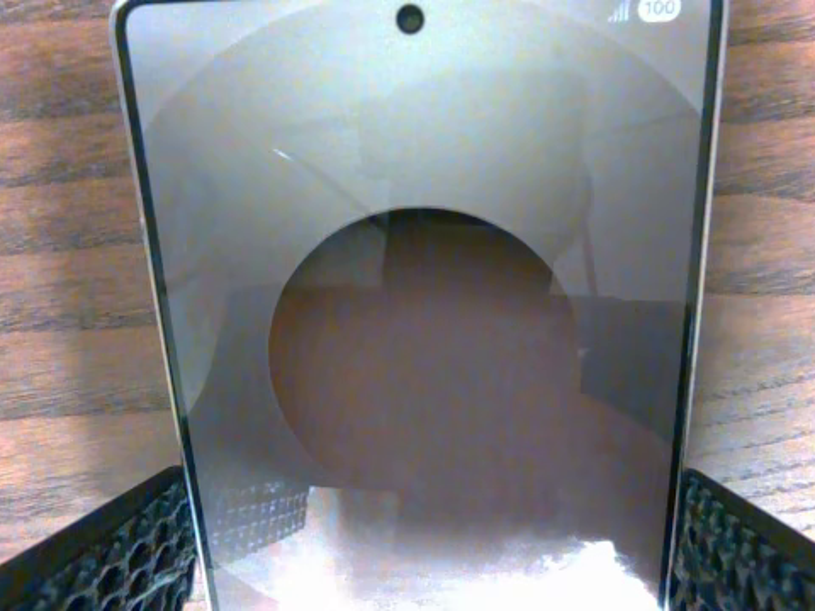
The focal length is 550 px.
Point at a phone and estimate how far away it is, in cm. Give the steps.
Pixel: (425, 163)
Edges: (157, 304), (698, 304)
Size in pixels = 698 - 157 = 541 px
Actual size ≈ 8.5 cm
Distance = focal length · actual size / size in pixels = 550 · 8.5 / 541 = 8.6 cm
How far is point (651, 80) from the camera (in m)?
0.076
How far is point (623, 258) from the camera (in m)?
0.083
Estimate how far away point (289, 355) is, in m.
0.088
